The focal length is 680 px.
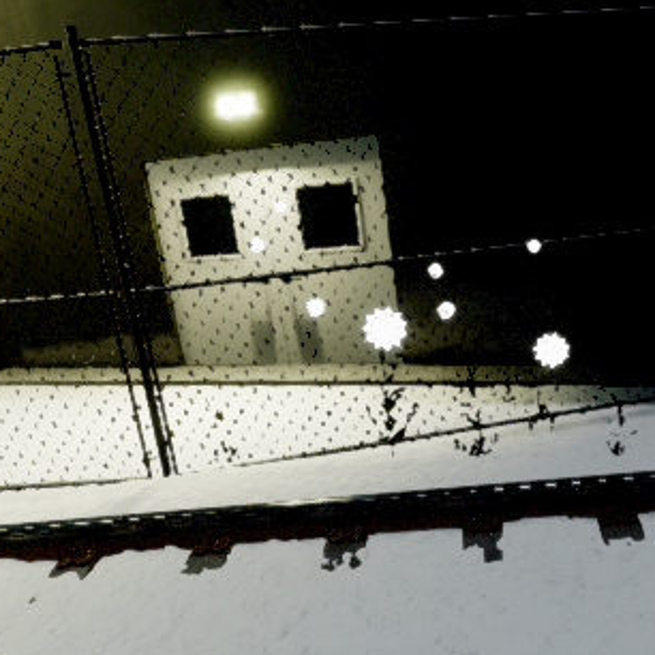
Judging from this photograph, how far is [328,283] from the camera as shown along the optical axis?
25.9ft

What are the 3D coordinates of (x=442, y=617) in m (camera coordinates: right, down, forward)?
(0.50, 1.25, 2.83)

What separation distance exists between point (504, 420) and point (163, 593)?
115 inches

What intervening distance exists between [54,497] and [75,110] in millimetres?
5248

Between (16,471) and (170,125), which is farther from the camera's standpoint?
(170,125)

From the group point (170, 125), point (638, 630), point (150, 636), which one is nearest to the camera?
point (638, 630)

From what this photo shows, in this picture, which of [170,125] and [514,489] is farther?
[170,125]

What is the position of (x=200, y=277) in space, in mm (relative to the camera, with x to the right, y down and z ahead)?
(-1429, -573, 8689)

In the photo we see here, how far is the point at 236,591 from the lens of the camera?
3391 millimetres

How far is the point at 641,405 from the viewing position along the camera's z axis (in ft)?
18.0

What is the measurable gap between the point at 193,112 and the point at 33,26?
226 centimetres

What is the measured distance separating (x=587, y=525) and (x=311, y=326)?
5158 millimetres

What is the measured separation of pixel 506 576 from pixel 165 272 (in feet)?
22.0

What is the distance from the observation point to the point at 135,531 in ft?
13.0

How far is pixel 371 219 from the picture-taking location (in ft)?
24.5

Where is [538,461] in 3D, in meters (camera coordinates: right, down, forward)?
(1.35, 0.86, 4.15)

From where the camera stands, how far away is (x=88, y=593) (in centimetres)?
364

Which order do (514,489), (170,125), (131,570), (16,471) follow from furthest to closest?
(170,125) > (16,471) > (131,570) > (514,489)

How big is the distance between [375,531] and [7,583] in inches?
75.9

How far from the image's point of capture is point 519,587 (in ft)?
9.58

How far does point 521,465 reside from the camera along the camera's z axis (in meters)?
4.12

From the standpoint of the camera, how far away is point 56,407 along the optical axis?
831 centimetres

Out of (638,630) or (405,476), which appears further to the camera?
(405,476)
